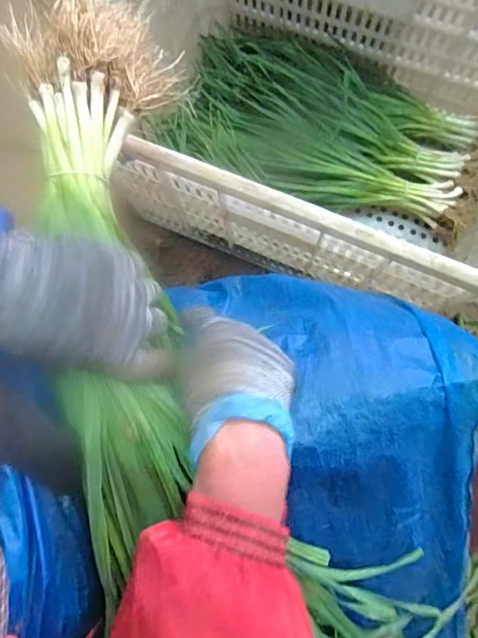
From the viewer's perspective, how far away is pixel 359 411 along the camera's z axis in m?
0.349

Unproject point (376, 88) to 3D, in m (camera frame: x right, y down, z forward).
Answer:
(0.252, -0.424, 0.768)

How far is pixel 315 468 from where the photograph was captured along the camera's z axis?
35.3 centimetres

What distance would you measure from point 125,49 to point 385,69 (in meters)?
0.616

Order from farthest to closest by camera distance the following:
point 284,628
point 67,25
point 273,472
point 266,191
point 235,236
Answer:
point 235,236 > point 266,191 > point 67,25 > point 273,472 > point 284,628

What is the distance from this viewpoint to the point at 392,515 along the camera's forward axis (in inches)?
15.12

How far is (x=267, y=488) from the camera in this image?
9.76 inches

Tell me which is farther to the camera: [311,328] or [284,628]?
[311,328]

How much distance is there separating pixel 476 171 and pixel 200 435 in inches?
27.63

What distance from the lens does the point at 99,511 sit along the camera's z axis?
275mm

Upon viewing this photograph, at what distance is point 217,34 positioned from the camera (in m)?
0.836

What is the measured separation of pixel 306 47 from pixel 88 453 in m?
0.807

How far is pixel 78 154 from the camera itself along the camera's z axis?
1.078 ft

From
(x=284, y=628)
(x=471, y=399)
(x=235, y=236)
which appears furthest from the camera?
(x=235, y=236)

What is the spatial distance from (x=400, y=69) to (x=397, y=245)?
0.484m

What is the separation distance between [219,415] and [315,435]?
12.0cm

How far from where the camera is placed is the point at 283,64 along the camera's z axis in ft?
2.492

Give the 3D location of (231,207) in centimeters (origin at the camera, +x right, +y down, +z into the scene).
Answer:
(-1.0, -15.3, 58.2)

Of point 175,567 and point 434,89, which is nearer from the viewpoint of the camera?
point 175,567

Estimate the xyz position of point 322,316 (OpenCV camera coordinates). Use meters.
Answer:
(0.077, -0.005, 0.407)

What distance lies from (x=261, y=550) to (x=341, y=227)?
1.097 ft

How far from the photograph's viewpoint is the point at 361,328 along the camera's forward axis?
393 millimetres
